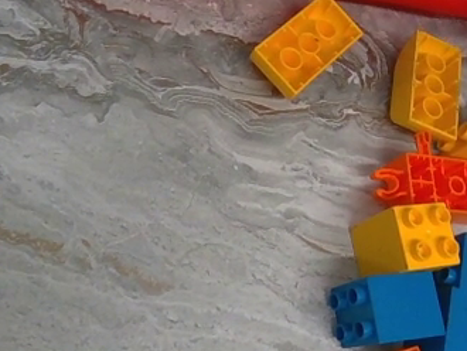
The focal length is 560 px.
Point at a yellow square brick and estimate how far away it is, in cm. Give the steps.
Location: (429, 64)
Endpoints: (393, 83), (458, 87)
Span in the image = sqrt((458 - 393)^2 + (87 - 83)^2) = 65 px
Physical span ≈ 3.7 cm
Distance from the camera = focal length * physical span / span in the image = 560 * 3.7 / 65 = 31.9 cm
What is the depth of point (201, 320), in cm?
26.4
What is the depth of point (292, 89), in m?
0.28
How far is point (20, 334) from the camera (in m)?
0.24
